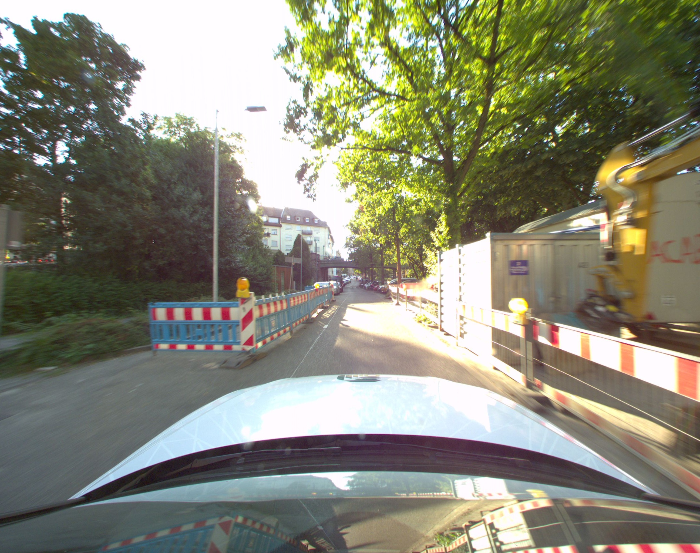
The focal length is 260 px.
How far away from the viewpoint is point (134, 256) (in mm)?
11251

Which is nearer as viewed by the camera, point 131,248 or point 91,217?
point 91,217

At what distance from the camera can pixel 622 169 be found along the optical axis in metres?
3.20

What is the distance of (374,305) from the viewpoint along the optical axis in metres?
14.7

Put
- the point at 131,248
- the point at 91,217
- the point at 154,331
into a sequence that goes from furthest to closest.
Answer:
the point at 131,248 > the point at 91,217 > the point at 154,331

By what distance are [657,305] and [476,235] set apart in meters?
26.4

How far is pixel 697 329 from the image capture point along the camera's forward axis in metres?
5.41

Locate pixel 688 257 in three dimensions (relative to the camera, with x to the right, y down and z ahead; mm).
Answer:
(5458, -278, 4286)

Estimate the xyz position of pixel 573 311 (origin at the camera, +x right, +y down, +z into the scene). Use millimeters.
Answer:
(3258, 538, 3907)

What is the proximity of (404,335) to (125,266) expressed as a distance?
40.1ft

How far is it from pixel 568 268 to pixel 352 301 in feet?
45.3

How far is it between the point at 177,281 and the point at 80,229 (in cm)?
509

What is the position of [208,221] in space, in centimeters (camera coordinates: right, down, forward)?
(-807, -292, 1443)

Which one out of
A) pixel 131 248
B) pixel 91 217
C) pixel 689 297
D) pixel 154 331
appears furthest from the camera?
pixel 131 248

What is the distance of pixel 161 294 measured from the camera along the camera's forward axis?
11.6 meters

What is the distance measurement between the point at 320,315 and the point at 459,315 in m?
6.19

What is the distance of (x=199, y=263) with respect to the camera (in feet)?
46.7

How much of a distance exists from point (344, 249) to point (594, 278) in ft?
130

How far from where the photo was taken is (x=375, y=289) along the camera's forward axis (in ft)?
126

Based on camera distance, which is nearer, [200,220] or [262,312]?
[262,312]

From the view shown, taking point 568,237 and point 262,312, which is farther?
point 262,312

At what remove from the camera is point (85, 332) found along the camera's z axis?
522cm

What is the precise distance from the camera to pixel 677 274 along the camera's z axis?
430 cm
